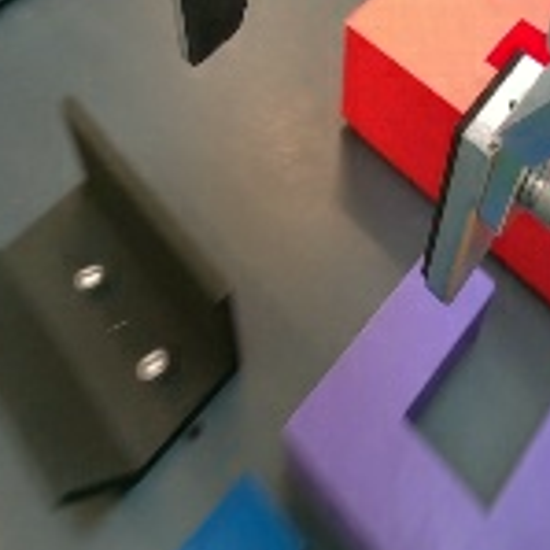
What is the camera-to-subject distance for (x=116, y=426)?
9.89 inches

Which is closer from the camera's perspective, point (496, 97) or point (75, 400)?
point (496, 97)

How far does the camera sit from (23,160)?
0.329 meters

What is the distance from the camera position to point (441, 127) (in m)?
0.273

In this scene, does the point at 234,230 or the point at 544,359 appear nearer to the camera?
the point at 544,359

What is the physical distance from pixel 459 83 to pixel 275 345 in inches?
4.99

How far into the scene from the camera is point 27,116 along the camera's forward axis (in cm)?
34.4

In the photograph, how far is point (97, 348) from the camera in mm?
267

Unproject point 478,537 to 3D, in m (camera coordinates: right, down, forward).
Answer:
(0.072, 0.069, 0.203)

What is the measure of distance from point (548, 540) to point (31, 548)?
0.652ft

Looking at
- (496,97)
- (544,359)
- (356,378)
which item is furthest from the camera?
(544,359)

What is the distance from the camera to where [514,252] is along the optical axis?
274 millimetres

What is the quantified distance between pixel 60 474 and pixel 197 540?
0.053 m

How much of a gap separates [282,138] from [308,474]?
0.157 meters

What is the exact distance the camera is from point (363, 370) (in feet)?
0.760

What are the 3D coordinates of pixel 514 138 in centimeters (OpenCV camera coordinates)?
(4.4, -1.9, 10.3)

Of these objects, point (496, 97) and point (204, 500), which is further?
point (204, 500)

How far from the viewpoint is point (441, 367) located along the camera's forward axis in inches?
9.33

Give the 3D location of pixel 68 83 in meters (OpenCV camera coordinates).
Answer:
(-0.128, -0.089, 0.356)

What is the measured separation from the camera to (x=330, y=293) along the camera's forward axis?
0.283 metres

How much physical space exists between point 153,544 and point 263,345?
0.266 ft

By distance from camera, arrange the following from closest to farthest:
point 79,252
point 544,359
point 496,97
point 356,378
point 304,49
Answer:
1. point 496,97
2. point 356,378
3. point 544,359
4. point 79,252
5. point 304,49

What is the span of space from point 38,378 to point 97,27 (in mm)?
206
